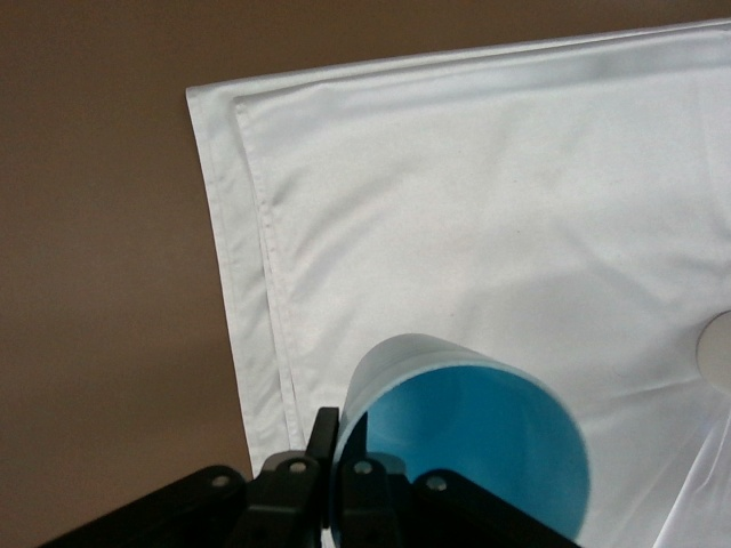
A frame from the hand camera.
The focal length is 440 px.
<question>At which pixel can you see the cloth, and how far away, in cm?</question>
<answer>(x=490, y=206), 42.3 centimeters</answer>
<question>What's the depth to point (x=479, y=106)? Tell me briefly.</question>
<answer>Along the camera's viewing axis, point (x=479, y=106) is 41.4 centimeters out.</answer>
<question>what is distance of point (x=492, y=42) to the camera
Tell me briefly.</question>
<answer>From where the picture was taken, point (x=492, y=42) is about 41.3 centimeters away.</answer>
